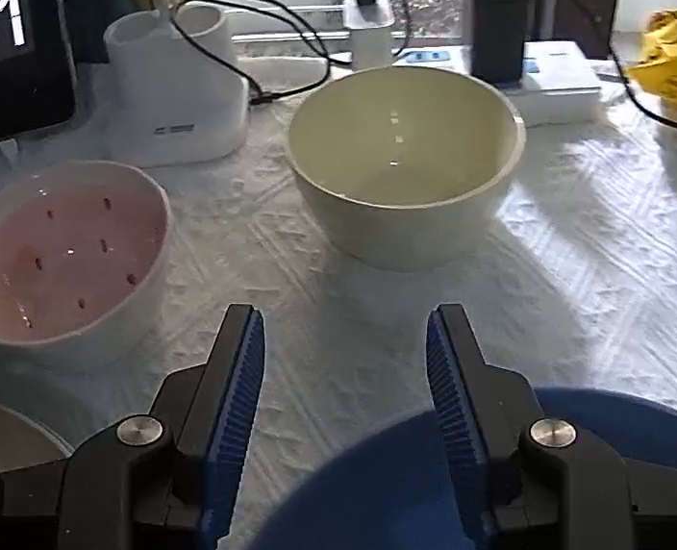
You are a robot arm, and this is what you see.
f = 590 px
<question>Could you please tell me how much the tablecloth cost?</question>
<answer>Can't tell from the photo.</answer>
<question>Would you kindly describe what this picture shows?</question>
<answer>A robot gripper with two open jaws is above a table with a white patterned cloth, with several bowls, a round blue object, and white devices and black cables towards the back.</answer>
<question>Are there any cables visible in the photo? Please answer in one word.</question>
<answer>Yes</answer>
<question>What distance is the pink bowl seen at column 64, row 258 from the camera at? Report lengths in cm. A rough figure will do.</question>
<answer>About 31 centimetres from the camera.</answer>
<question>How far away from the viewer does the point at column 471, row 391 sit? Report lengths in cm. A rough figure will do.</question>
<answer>Maybe 9 centimetres.</answer>
